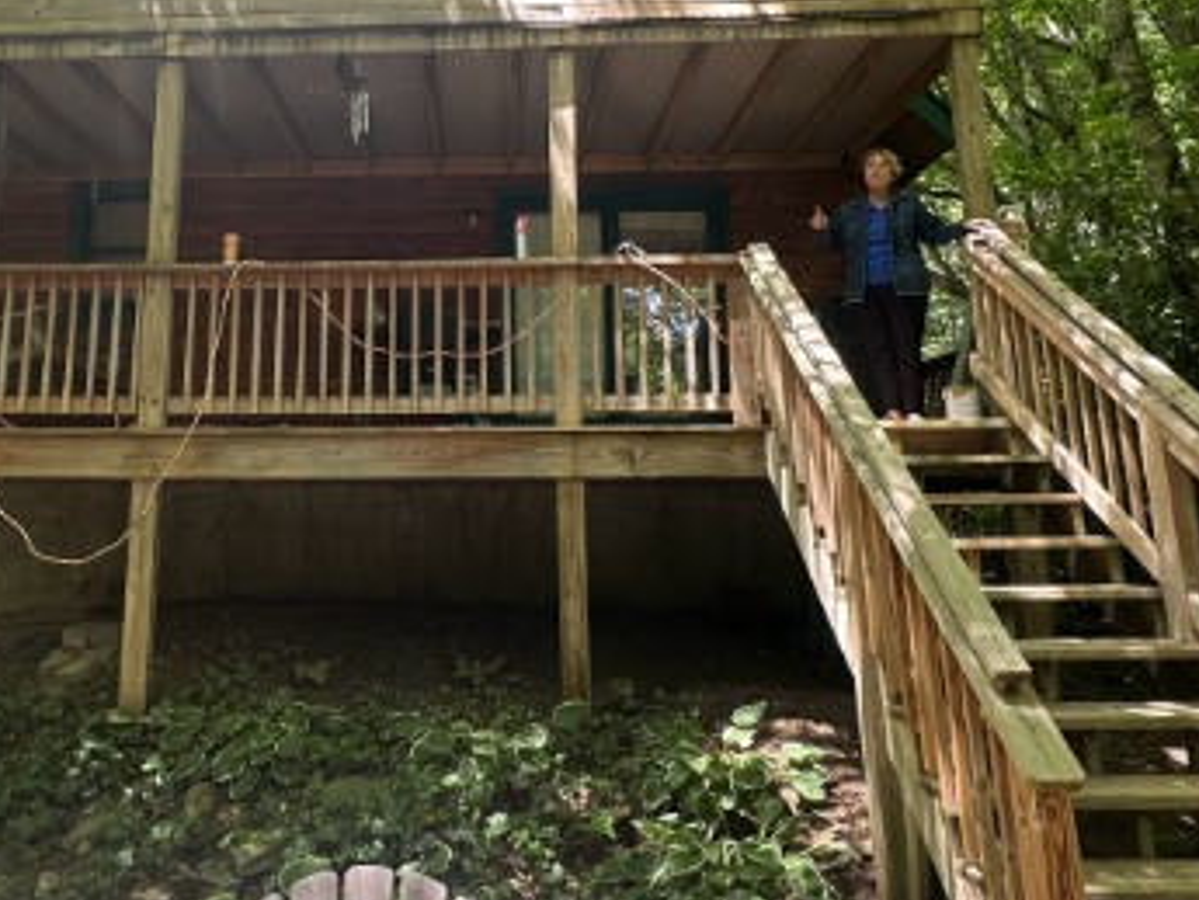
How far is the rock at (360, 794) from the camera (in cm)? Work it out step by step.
Edge pixels: (320, 802), (390, 792)
Actual size ≈ 35.2 cm
Size in the image = sqrt((390 - 320)^2 + (802 - 792)^2) = 71 px
Focal length ≈ 990 px
Distance from the camera = focal length * actual size / size in the image = 990 * 35.2 / 71 = 490.8 cm
